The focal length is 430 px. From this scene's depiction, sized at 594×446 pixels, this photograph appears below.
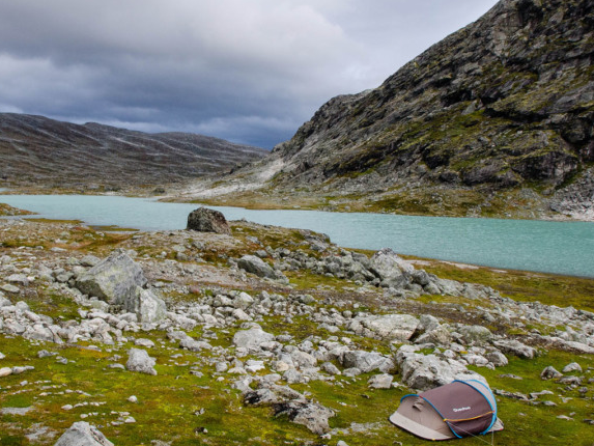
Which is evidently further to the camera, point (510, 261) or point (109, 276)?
point (510, 261)

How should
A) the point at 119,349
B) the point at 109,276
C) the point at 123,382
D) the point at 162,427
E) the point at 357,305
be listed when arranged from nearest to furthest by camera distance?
the point at 162,427
the point at 123,382
the point at 119,349
the point at 109,276
the point at 357,305

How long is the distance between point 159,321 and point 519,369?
18578 mm

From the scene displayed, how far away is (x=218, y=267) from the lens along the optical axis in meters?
43.2

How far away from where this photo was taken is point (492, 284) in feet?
186

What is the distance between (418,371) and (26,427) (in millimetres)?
14267

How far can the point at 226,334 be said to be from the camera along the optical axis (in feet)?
73.6

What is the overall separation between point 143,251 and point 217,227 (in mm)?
17214

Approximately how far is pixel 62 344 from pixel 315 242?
4943 centimetres

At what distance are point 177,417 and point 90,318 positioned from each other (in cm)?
1063

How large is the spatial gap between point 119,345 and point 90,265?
15.6 meters

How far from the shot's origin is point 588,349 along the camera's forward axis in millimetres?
26113

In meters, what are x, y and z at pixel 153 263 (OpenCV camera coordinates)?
(-13.51, 3.93, 38.72)

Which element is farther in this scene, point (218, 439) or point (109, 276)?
point (109, 276)

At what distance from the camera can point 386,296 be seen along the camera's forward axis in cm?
3812

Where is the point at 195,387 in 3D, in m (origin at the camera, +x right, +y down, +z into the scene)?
(-3.68, 5.92, 14.92)

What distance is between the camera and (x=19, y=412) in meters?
10.8

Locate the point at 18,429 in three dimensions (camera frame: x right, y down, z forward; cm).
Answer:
(-697, 519, 993)

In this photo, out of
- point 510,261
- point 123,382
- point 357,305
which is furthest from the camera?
point 510,261

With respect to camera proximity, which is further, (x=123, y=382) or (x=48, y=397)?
(x=123, y=382)

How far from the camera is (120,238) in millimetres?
56958

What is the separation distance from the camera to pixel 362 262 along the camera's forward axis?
50070 millimetres

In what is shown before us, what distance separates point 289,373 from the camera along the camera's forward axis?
56.8ft
